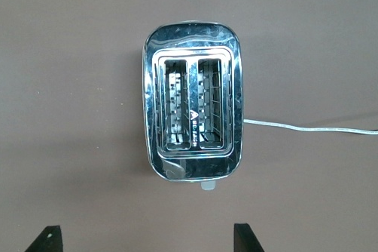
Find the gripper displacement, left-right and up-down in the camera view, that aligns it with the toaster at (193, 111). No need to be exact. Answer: Right by 5cm, then up by 4cm.
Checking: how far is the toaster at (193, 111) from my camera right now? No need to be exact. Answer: 45cm.
